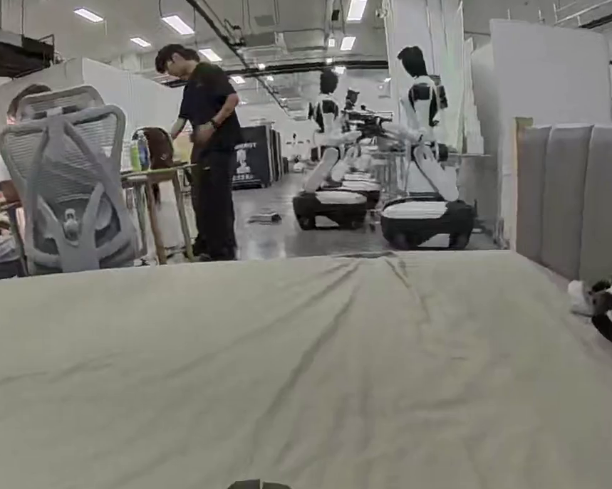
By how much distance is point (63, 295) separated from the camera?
907 mm

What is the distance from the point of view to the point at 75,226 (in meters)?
1.371

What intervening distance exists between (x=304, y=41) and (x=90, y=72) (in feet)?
12.930

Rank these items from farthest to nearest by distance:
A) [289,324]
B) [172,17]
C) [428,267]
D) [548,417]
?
1. [172,17]
2. [428,267]
3. [289,324]
4. [548,417]

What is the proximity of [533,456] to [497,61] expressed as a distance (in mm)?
3073

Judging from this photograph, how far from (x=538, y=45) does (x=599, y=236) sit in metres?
2.661

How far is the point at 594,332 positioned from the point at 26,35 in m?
8.196

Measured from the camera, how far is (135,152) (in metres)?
2.000

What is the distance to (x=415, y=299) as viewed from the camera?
2.472 ft

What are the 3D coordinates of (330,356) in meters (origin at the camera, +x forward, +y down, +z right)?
(0.551, 0.156, 0.035)

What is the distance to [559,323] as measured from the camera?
0.608 meters

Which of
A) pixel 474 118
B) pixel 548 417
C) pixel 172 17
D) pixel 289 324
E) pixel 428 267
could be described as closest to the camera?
pixel 548 417

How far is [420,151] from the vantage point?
295.0cm

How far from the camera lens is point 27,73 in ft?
19.046

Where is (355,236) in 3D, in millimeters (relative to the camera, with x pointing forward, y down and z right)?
(3542, -73, 436)

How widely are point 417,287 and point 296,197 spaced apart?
3.126 meters

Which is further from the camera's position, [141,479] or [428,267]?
[428,267]

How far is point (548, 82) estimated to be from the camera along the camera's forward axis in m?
2.604

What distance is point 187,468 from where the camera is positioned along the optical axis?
1.105 feet

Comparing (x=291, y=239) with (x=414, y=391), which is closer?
(x=414, y=391)

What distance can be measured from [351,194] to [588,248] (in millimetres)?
3225

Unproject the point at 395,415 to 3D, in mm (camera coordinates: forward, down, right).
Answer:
(413, 185, 102)
